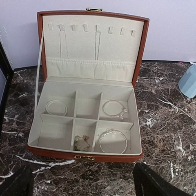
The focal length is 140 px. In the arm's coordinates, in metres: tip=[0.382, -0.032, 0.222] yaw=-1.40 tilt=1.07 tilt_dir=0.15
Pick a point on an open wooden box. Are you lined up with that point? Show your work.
Open wooden box: pixel (84, 157)
Spot straight below the gripper: (81, 183)
Gap right in the picture ≈ 0.005 m
Gap up in the picture ≈ 0.047 m
Picture right, in the arm's axes = (cos(yaw), sin(yaw)) = (cos(-1.40), sin(-1.40)) = (0.170, -0.985)
Picture up, in the arm's axes = (-sin(yaw), cos(yaw)) = (0.985, 0.170)
Move = gap right * picture right + gap up * picture up = 0.005 * (0.170, -0.985) + 0.047 * (0.985, 0.170) = (0.047, 0.003) m
Goal = tip + move = (0.382, -0.032) + (0.047, 0.003) = (0.429, -0.029) m
Distance to move = sqrt(0.047^2 + 0.003^2) = 0.047 m
Lined up (within 0.02 m)? 0.047 >= 0.02, so no
